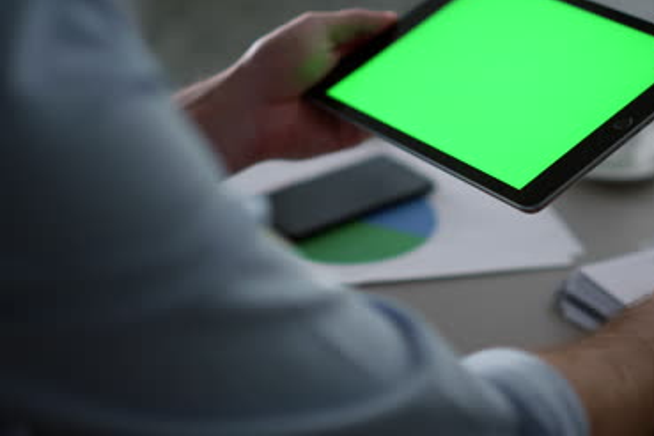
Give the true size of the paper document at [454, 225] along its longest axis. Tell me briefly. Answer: It's about 25.1 cm long.
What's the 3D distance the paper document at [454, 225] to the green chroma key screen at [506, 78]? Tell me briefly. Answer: My estimate is 13.8 cm.
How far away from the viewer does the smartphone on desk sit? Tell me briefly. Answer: Maybe 102.5 cm.
